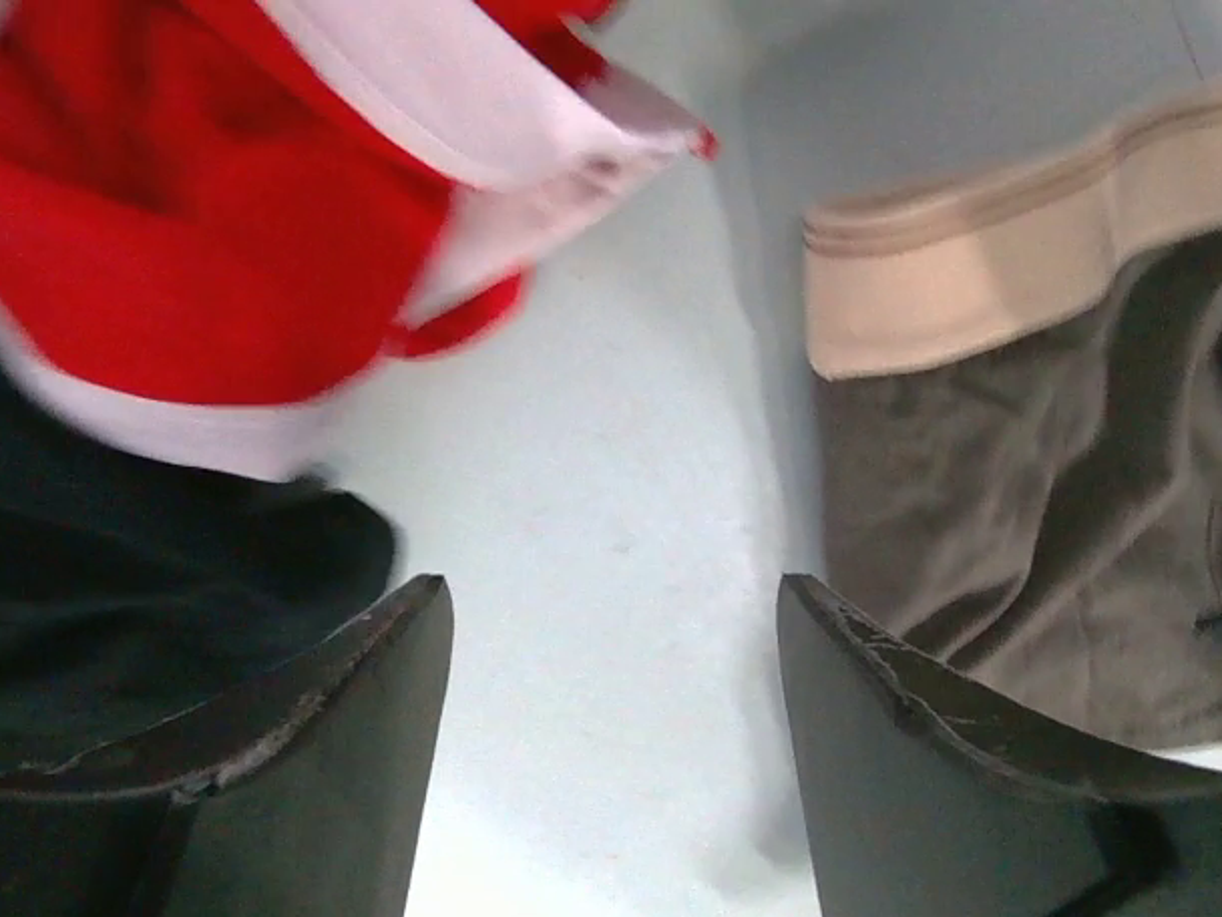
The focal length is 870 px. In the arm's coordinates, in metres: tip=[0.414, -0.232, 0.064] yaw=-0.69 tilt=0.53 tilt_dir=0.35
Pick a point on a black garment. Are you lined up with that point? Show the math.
Black garment: pixel (33, 584)
Where the gripper would land: (553, 482)
Offset right in the picture ≈ -0.089 m
Offset up in the picture ≈ 0.011 m (measured in the arm's xy plane; from this camera angle, the point appears below the landing spot)
Picture right, in the arm's axes = (cos(yaw), sin(yaw)) = (cos(-0.69), sin(-0.69)) = (0.771, -0.637)
Picture up, in the arm's axes = (-sin(yaw), cos(yaw)) = (0.637, 0.771)
Move = offset right * picture right + offset up * picture up = -0.089 * (0.771, -0.637) + 0.011 * (0.637, 0.771) = (-0.062, 0.065) m
Goal = tip + move = (0.414, -0.232) + (-0.062, 0.065) = (0.352, -0.167) m
Distance to move = sqrt((-0.062)^2 + 0.065^2) = 0.090 m
Lined up (within 0.02 m)? 0.090 >= 0.02, so no
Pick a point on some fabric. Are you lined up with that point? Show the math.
Fabric: pixel (1070, 306)
Where the gripper would land: (553, 482)
Offset right in the picture ≈ 0.107 m
Offset up in the picture ≈ 0.037 m
Picture right, in the arm's axes = (cos(yaw), sin(yaw)) = (cos(-0.69), sin(-0.69)) = (0.771, -0.637)
Picture up, in the arm's axes = (-sin(yaw), cos(yaw)) = (0.637, 0.771)
Move = offset right * picture right + offset up * picture up = 0.107 * (0.771, -0.637) + 0.037 * (0.637, 0.771) = (0.106, -0.040) m
Goal = tip + move = (0.414, -0.232) + (0.106, -0.040) = (0.520, -0.272) m
Distance to move = sqrt(0.106^2 + (-0.040)^2) = 0.113 m
Lined up (within 0.02 m)? 0.113 >= 0.02, so no
